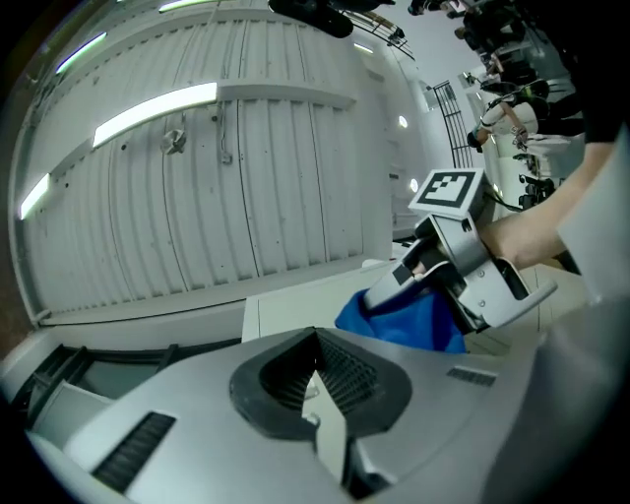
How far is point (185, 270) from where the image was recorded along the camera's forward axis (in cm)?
112.2

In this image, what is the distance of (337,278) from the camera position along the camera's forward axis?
0.41 metres

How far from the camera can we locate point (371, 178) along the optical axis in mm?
1392

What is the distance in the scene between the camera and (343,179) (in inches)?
58.88

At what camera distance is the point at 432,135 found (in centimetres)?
421.1

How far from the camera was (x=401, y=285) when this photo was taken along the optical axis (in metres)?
0.13

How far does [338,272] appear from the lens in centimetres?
142.9

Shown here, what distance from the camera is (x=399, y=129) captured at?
408.2cm

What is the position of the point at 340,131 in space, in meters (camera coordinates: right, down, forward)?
(0.296, -1.373, 1.379)

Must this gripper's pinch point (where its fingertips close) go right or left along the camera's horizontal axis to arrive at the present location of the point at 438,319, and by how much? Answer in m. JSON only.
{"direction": "right", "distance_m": 0.104}

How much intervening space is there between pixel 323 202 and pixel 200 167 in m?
1.21

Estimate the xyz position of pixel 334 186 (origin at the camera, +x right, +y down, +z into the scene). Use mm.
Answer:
(216, -706, 1477)

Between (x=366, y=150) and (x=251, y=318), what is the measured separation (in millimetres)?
1756

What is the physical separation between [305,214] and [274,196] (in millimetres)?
345

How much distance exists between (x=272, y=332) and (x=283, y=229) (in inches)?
48.49

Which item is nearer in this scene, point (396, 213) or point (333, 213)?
point (333, 213)

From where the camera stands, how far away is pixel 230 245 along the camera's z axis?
4.075ft

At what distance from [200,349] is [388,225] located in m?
2.18

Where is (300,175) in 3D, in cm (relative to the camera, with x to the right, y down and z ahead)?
(-12.6, -75.6, 134.2)

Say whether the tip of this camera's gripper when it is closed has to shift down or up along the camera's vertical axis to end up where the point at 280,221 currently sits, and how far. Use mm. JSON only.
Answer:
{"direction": "up", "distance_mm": 350}

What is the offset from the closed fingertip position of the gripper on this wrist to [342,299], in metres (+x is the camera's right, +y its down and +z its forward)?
(0.051, 0.043, 0.189)

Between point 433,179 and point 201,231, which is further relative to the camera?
point 201,231

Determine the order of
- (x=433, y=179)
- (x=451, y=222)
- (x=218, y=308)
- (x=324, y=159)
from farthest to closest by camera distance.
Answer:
(x=324, y=159) > (x=218, y=308) > (x=433, y=179) > (x=451, y=222)

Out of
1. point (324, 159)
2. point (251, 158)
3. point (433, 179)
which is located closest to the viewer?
point (433, 179)

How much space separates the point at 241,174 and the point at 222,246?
2.188 ft

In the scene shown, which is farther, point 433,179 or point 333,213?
point 333,213

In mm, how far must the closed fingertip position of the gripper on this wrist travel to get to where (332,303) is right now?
190
